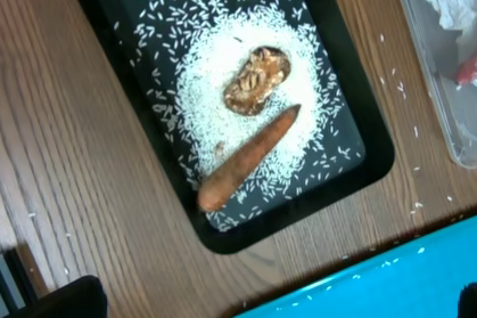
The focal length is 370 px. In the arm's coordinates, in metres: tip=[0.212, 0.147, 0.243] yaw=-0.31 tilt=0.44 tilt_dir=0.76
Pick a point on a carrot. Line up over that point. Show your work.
Carrot: at (225, 180)
Where the gripper would land: (223, 186)
Offset right in the picture ~ 0.003 m
Offset up in the picture ~ 0.005 m
Picture right, in the arm's axes = (cos(yaw), sin(yaw)) = (cos(-0.31), sin(-0.31)) = (0.952, -0.305)
Picture up, in the arm's axes = (-sin(yaw), cos(yaw)) = (0.305, 0.952)
Move = offset right * picture right + offset up * picture up = 0.003 * (0.952, -0.305) + 0.005 * (0.305, 0.952) = (0.004, 0.004) m
New position = tip + move = (0.212, 0.147) + (0.004, 0.004) = (0.216, 0.151) m
Distance to move = sqrt(0.004**2 + 0.004**2) = 0.006 m
Already lined up (within 0.02 m)? 0.006 < 0.02, so yes
